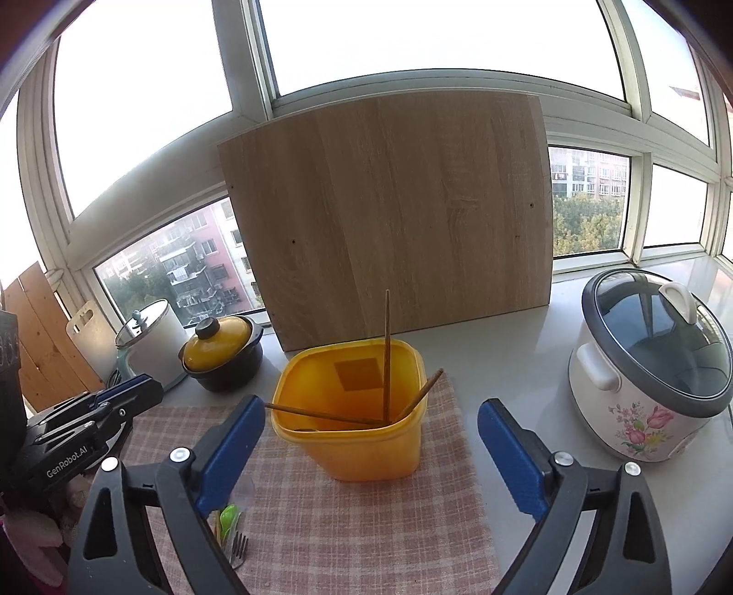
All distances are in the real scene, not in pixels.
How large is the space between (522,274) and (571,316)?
5.63 inches

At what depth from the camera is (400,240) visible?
0.439 metres

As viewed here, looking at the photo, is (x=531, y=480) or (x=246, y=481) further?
(x=246, y=481)

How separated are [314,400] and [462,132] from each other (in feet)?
1.446

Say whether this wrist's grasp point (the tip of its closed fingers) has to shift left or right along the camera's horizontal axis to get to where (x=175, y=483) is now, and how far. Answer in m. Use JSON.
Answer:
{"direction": "left", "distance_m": 0.055}

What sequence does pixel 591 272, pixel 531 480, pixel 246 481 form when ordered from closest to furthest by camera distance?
1. pixel 531 480
2. pixel 246 481
3. pixel 591 272

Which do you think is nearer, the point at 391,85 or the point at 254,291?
the point at 391,85

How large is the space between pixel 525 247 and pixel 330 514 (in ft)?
1.691

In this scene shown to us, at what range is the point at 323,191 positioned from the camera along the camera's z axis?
0.400m

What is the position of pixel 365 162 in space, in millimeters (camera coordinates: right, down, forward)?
(-4, -235, 379)

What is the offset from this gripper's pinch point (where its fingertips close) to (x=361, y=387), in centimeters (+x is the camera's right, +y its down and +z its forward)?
(-1.0, 4.8, 20.8)

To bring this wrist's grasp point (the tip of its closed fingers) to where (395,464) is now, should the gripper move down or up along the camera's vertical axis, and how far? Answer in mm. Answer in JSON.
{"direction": "down", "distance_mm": 115}

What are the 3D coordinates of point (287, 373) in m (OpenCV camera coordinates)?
(-0.086, 0.059, 0.287)

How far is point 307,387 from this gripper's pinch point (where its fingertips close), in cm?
20.0

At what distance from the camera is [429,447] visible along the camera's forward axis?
0.327 meters

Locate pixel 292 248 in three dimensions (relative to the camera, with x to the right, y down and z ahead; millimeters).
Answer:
(-127, -115, 444)

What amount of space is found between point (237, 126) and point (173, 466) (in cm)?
50.2

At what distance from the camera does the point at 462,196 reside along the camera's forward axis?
40.2 centimetres

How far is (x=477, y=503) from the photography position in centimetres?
24.7

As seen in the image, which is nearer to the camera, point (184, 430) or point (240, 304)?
point (184, 430)

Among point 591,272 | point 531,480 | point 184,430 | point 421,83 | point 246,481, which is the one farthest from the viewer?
point 591,272

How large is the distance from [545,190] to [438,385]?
1.275 feet

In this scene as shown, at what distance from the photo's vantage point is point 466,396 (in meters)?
0.380

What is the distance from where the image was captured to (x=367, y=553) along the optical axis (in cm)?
22.8

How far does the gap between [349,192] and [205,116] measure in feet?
1.098

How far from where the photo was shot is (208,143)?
0.366m

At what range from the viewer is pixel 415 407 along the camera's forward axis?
8.64 inches
